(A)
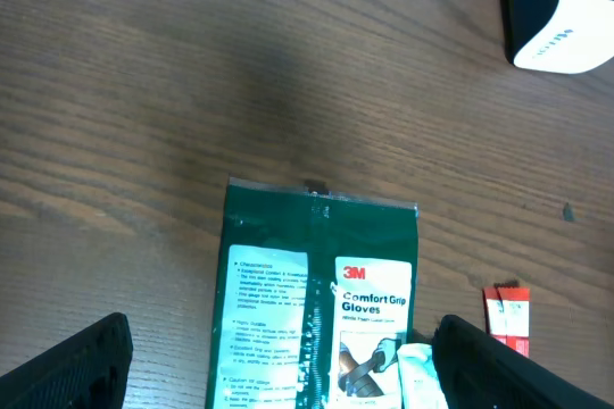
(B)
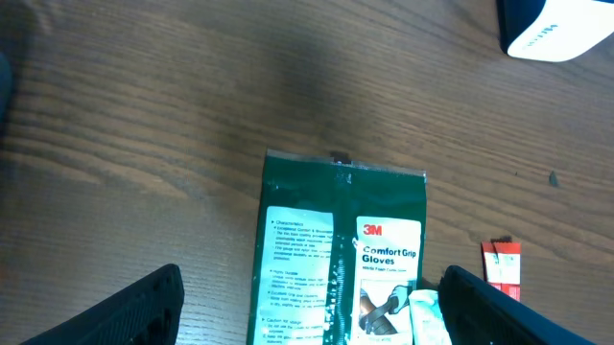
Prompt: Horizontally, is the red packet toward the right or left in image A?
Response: Right.

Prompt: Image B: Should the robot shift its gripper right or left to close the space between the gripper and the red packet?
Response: Right.

